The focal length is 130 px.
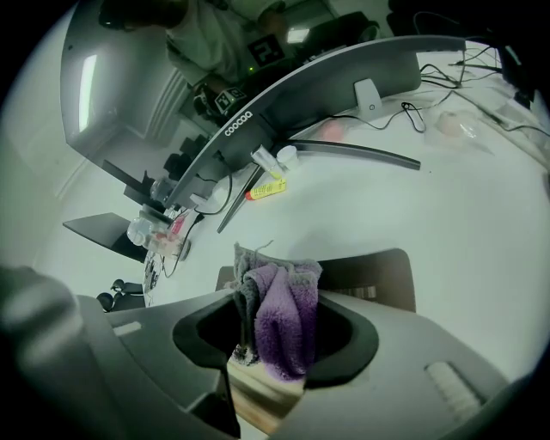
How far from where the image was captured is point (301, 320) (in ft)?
0.228

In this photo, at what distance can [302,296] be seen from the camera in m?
0.076

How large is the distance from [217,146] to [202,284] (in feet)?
0.803

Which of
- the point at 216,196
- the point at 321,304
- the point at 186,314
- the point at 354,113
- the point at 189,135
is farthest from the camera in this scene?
the point at 216,196

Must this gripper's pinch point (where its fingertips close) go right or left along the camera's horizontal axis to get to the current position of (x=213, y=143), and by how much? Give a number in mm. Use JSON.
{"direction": "left", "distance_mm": 77}

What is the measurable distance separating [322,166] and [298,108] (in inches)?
4.78

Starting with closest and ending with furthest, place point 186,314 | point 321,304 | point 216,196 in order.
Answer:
point 186,314 < point 321,304 < point 216,196

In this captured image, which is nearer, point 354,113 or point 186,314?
point 186,314

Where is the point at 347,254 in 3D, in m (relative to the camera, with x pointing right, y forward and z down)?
(0.063, 0.102, 0.028)

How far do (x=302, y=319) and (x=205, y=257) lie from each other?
0.252 m

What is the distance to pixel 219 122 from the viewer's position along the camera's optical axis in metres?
0.131

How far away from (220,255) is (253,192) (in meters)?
0.128

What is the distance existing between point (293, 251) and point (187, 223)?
0.529 meters

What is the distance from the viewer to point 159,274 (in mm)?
522

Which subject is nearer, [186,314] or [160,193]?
[186,314]

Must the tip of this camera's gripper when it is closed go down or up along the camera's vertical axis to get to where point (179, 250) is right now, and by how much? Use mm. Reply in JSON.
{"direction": "down", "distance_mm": 28}

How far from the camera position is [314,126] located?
201 millimetres

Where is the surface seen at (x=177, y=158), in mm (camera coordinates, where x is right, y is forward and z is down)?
(-159, 171, -105)

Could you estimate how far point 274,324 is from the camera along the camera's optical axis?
63 millimetres

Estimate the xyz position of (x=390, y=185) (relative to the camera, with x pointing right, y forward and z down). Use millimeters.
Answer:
(114, 100, -37)

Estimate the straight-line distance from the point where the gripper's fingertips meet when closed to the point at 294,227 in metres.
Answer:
0.073

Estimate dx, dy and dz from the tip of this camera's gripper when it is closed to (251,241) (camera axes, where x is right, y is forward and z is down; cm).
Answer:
(-2.7, 8.1, -2.5)

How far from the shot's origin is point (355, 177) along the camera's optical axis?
129mm

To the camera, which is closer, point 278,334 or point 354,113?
point 278,334

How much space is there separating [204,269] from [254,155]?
9.23 inches

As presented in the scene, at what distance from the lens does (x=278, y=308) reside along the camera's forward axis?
0.220ft

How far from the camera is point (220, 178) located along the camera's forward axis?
11.70 inches
